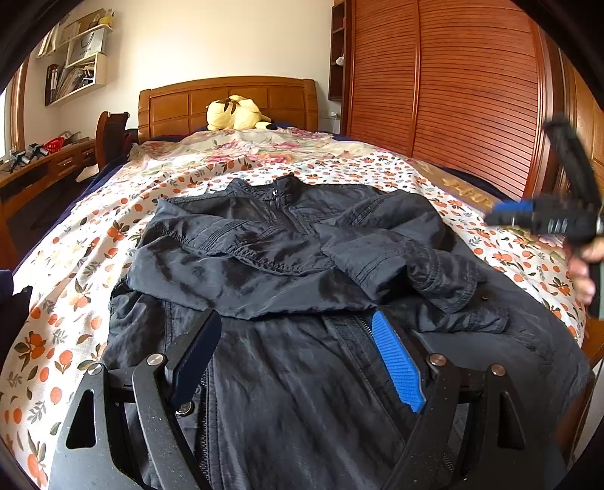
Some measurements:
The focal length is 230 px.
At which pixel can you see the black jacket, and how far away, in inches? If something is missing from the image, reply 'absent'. [287, 271], 10.0 inches
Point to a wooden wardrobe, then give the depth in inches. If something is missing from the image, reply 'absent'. [453, 91], 24.5 inches
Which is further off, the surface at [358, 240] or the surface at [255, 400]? surface at [358, 240]
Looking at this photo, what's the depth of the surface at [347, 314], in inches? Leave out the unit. 7.6
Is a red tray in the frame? No
